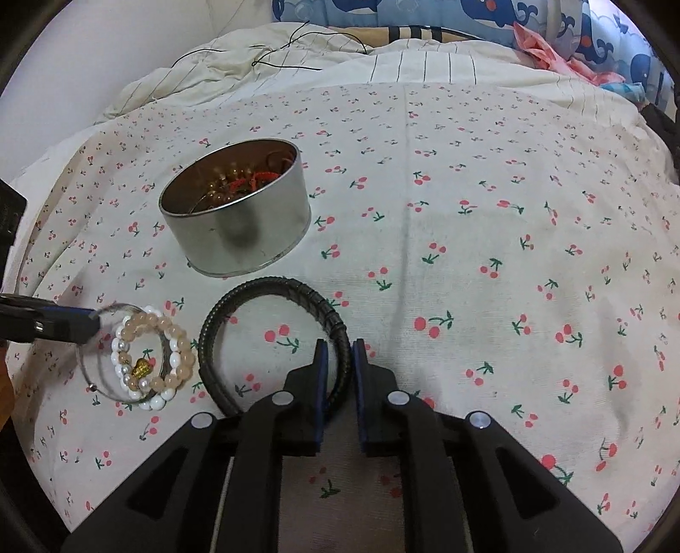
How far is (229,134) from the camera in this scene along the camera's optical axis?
0.29 meters

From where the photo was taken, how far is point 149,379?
0.12 meters

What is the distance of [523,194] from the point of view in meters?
0.14

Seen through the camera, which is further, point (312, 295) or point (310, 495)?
point (312, 295)

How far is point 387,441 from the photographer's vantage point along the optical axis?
63mm

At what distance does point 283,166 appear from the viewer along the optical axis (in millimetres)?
176

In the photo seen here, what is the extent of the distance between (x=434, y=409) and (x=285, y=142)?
0.18 meters

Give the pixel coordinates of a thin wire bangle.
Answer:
(92, 379)

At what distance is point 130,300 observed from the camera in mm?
153

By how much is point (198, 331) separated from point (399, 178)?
16.8 cm

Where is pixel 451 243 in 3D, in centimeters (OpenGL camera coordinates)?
(6.0, 2.3, -13.2)

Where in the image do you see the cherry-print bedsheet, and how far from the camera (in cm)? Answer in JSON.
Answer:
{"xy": [468, 221], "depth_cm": 13.7}

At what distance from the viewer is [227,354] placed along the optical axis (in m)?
0.12

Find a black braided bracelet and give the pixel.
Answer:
[272,285]

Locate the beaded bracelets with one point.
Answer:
(170,340)

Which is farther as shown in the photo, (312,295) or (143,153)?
(143,153)

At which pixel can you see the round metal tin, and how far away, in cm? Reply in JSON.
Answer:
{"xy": [238, 238], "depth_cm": 13.5}

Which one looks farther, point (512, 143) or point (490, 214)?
point (512, 143)

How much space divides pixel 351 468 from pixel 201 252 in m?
0.14

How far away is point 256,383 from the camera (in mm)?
113

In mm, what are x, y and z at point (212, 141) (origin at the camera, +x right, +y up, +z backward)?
(-168, 189, -275)

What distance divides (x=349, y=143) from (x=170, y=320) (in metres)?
0.22
